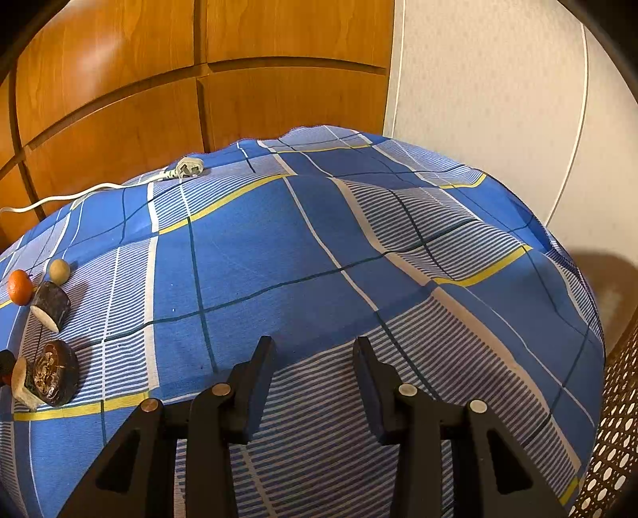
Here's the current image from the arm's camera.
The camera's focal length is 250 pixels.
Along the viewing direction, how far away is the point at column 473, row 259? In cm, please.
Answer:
16.9 cm.
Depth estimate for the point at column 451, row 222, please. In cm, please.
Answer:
17.7 cm.
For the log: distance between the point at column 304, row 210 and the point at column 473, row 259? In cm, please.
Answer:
14.5 cm.
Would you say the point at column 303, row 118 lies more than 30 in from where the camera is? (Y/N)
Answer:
N.
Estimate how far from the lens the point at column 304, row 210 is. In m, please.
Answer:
0.195 m.
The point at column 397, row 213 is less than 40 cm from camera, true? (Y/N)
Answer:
Y.
